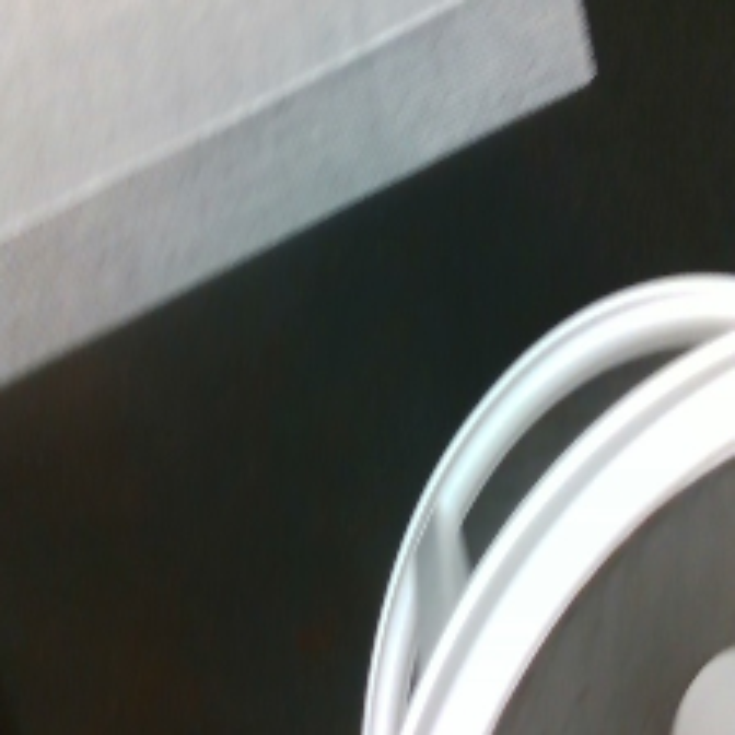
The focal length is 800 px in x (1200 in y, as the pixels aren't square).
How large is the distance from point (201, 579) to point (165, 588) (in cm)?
1.7

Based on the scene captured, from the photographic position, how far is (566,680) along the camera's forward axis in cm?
21.4

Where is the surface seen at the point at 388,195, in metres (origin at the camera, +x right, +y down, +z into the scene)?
(0.004, -0.055, 0.381)

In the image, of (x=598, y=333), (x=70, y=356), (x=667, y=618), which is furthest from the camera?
(x=70, y=356)

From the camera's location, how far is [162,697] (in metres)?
0.391

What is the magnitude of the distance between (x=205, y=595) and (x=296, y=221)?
12.8 centimetres

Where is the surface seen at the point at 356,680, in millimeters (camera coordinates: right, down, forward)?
(-11, 101, 391)

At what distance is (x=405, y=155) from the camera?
38.1cm

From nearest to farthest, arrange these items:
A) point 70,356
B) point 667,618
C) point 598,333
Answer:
point 667,618
point 598,333
point 70,356

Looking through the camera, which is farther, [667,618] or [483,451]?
[483,451]

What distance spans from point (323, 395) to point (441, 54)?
0.121 metres

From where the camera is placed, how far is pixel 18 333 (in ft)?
1.259

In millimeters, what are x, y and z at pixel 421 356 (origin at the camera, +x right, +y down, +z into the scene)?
(20, -4, 384)

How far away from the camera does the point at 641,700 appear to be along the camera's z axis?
21.7 cm

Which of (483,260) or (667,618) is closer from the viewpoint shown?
(667,618)

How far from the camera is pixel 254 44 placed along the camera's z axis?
0.378 meters

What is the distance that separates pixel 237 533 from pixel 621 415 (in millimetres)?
223

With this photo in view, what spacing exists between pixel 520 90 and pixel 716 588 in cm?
21.0

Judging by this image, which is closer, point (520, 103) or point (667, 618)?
point (667, 618)

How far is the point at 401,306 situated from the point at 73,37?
0.569 feet

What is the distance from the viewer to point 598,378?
36.4 cm

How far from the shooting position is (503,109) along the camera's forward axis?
0.380 metres

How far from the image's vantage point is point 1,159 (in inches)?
14.98
